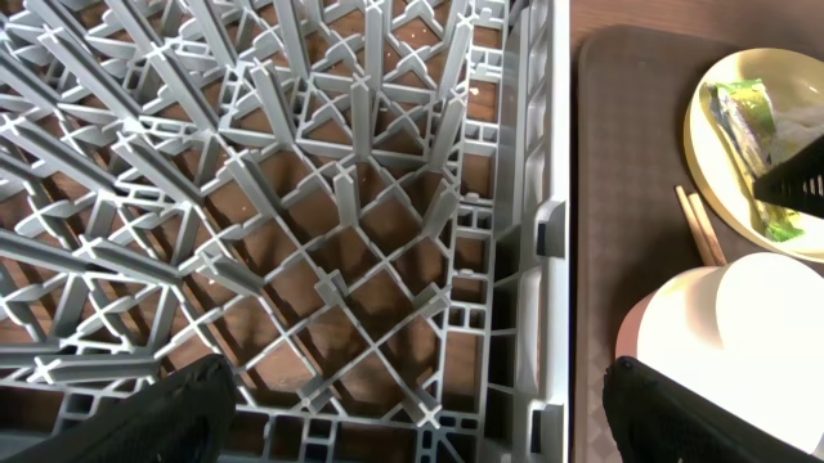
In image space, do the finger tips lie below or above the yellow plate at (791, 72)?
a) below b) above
a) below
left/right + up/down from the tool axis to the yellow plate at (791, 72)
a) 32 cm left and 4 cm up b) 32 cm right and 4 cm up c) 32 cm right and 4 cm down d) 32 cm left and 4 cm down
b) 32 cm right and 4 cm up
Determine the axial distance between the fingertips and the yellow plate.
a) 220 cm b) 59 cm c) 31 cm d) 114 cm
c) 31 cm
